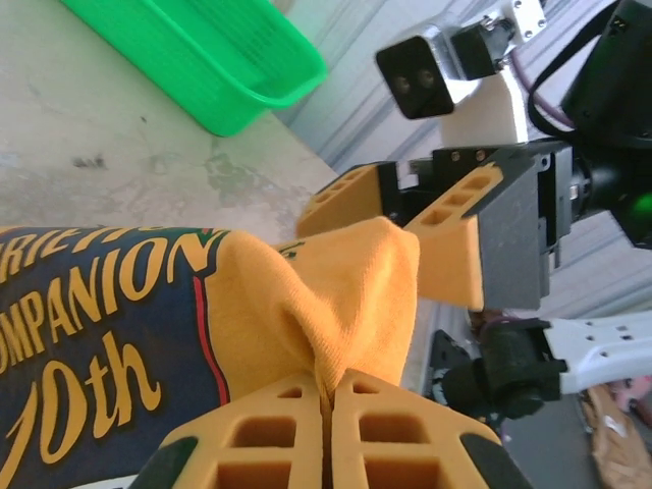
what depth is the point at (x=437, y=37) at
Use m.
0.176
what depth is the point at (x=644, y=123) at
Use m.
0.202
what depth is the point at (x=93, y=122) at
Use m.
0.400
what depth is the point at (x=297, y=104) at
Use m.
0.687
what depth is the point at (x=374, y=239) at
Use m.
0.102
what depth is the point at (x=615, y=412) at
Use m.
0.712
